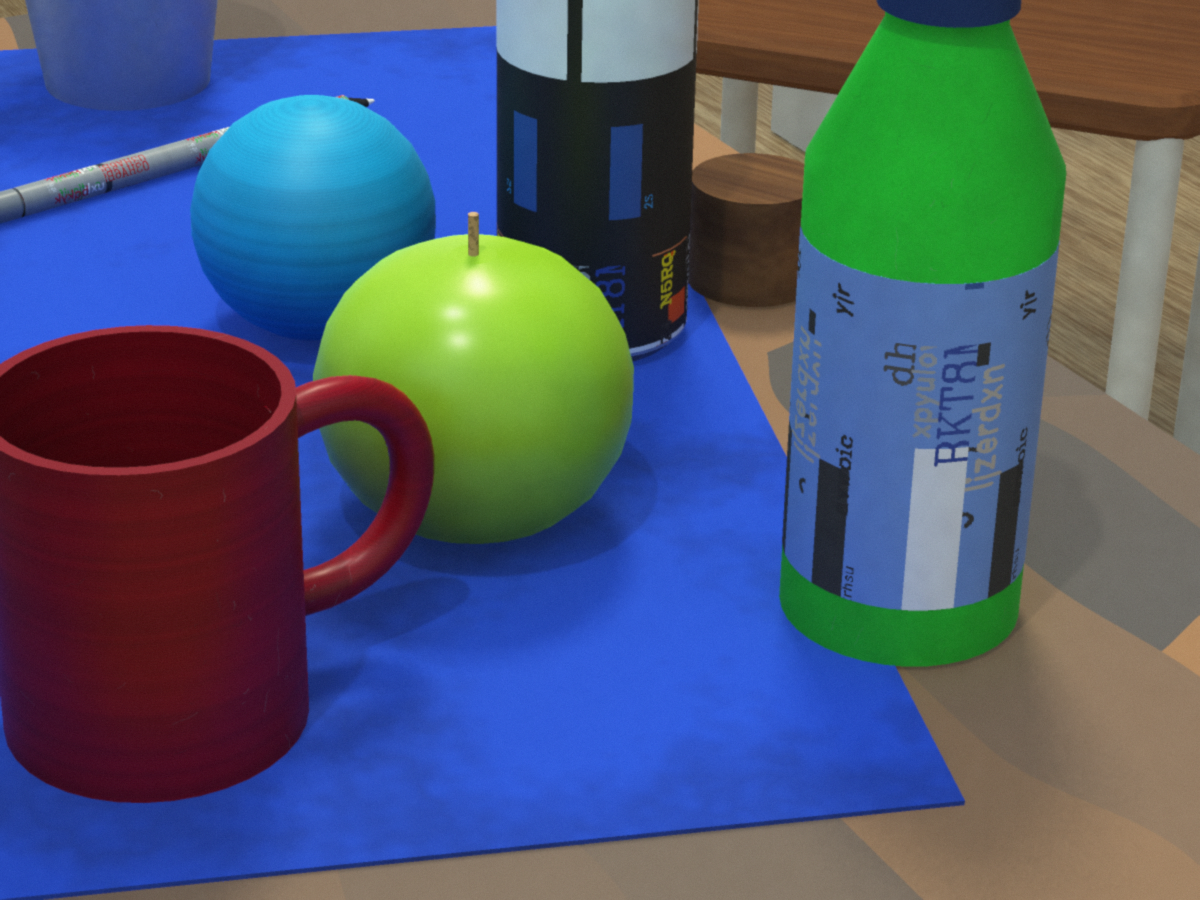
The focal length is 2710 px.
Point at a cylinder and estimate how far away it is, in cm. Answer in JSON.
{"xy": [746, 229], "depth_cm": 76.1}
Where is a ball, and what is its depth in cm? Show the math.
Location: (305, 209)
Edges: (214, 287), (394, 127)
Span in pixels = √((394 − 214)² + (287 − 127)²) = 241 px
Actual span ≈ 6.5 cm
Depth = focal length × actual span / span in pixels = 2710 × 6.5 / 241 = 73.1 cm
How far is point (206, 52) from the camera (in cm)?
90.5
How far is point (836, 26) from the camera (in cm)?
167.2
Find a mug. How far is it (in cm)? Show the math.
Location: (172, 555)
Edges: (217, 332), (217, 790)
Span in pixels = 790 − 332 = 458 px
Actual span ≈ 9.6 cm
Depth = focal length × actual span / span in pixels = 2710 × 9.6 / 458 = 56.8 cm
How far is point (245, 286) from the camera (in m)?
0.718
